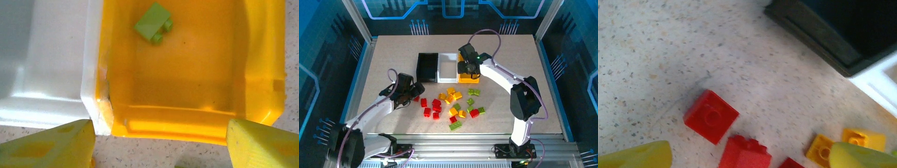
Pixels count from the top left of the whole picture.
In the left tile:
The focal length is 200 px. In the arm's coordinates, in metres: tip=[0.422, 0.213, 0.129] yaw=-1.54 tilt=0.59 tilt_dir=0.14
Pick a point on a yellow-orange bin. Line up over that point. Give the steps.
Yellow-orange bin: at (260, 5)
Spot straight below the gripper: (167, 105)
Offset right in the picture ≈ 0.070 m
Offset up in the picture ≈ 0.076 m
Picture right, in the arm's axes = (cos(yaw), sin(yaw)) = (cos(-1.54), sin(-1.54)) = (0.031, -1.000)
Picture up, in the arm's axes = (-sin(yaw), cos(yaw)) = (1.000, 0.031)
Move = offset right × picture right + offset up × picture up = 0.070 × (0.031, -1.000) + 0.076 × (1.000, 0.031) = (0.078, -0.068) m
Goal = tip + move = (0.422, 0.213) + (0.078, -0.068) = (0.500, 0.145) m
Distance to move = √(0.078² + (-0.068)²) = 0.103 m
Lined up to begin with (within 0.02 m)? 0.103 ≥ 0.02, so no
